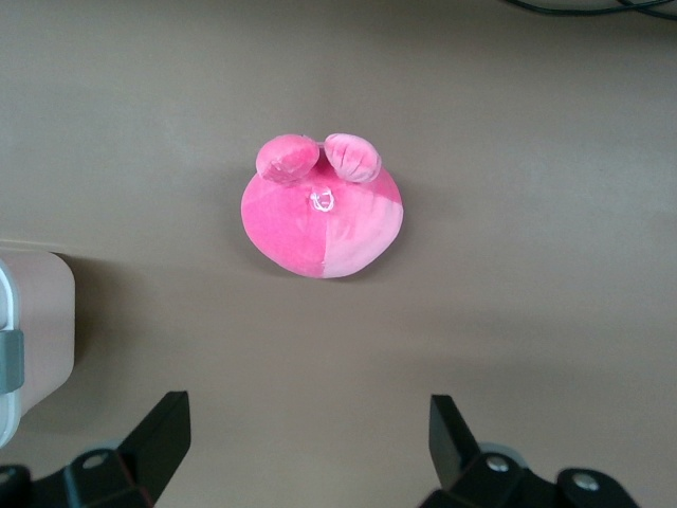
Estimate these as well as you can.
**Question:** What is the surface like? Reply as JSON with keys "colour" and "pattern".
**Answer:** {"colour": "grey-beige", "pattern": "plain"}

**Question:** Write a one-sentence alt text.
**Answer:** A round pink plush toy sits on a plain surface in front of a robot's black gripper fingers.

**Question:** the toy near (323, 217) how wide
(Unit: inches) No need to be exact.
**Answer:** Looks like 7 in.

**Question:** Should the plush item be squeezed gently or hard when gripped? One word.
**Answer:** Gently

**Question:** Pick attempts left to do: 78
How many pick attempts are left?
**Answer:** 78 pick attempts

